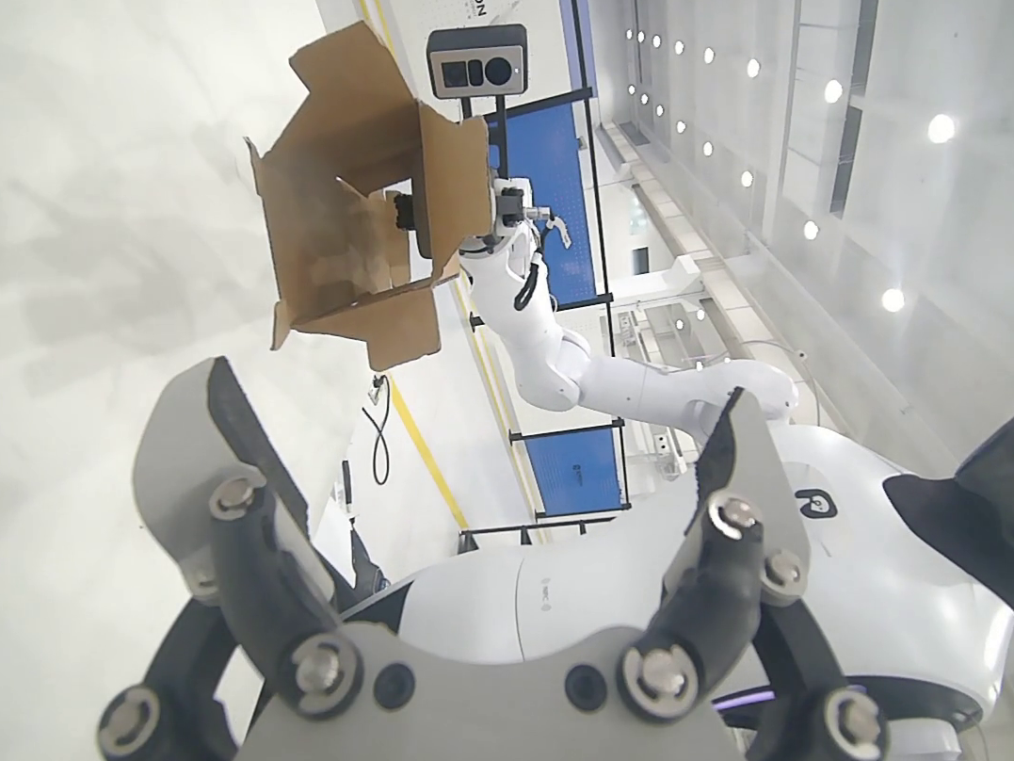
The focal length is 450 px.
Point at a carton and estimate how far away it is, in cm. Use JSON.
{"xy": [346, 215], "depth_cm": 28.9}
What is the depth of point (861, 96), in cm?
369.8
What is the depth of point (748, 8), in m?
4.58
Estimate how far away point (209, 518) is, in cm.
8.0
